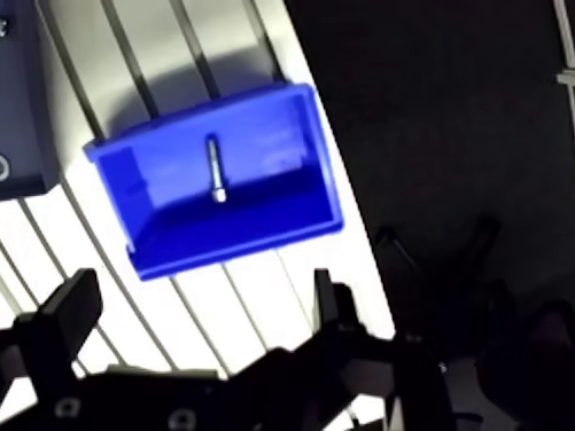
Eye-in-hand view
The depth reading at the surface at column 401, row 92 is 1.243 m.
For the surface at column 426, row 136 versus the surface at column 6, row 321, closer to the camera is the surface at column 6, row 321.
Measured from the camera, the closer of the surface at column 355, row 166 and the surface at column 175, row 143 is the surface at column 175, row 143.
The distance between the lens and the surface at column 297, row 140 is 0.346 m.
